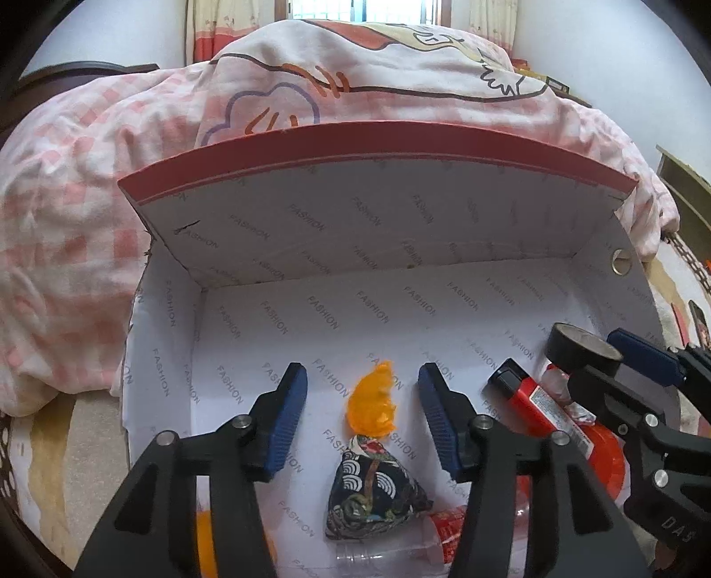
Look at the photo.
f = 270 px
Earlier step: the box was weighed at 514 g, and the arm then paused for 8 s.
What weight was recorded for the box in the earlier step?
The box was recorded at 514 g.
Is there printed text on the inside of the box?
Yes, there is.
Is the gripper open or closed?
The gripper is open, with a gap between its fingers.
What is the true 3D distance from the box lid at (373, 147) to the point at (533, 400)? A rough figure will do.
Roughly 13 cm
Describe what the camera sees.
A gripper with dark fingers is over an open box with a white, printed lining and a red rim. Inside the box are a dark patterned item with an orange piece at its top, a clear item with a red label, and some red and black items. Behind it are pink and white checked fabric, a pale wall and a window with curtains.
